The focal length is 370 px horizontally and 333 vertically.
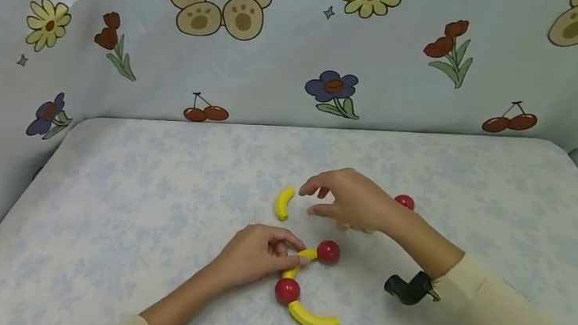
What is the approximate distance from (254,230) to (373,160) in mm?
295

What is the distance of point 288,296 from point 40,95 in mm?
515

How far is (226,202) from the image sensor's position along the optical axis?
0.646 meters

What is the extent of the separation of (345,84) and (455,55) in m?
0.194

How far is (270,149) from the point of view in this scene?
0.739 m

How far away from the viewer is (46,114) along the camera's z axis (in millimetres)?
629

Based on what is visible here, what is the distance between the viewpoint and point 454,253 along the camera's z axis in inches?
16.91

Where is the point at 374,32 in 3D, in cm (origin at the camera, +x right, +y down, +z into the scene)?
(14.0, -23.5, 58.7)

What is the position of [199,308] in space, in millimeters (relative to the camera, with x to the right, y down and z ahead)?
(-115, 206, 504)

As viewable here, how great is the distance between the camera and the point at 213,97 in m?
0.736

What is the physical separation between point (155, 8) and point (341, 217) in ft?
1.542

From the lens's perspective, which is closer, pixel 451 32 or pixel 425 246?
pixel 425 246

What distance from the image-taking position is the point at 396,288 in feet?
1.631

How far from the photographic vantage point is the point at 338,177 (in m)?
0.504

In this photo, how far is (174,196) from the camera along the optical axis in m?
0.647

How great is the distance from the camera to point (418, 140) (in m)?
0.743

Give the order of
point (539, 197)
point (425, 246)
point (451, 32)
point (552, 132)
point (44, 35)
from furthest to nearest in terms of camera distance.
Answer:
point (552, 132)
point (539, 197)
point (451, 32)
point (44, 35)
point (425, 246)

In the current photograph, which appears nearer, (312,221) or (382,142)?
(312,221)

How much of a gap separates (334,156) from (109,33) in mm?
496

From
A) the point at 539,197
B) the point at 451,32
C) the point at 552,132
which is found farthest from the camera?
the point at 552,132

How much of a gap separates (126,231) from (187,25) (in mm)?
389

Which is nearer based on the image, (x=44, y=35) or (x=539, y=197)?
(x=44, y=35)

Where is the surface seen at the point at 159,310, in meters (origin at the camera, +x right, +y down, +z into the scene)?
(-0.156, 0.195, 0.468)
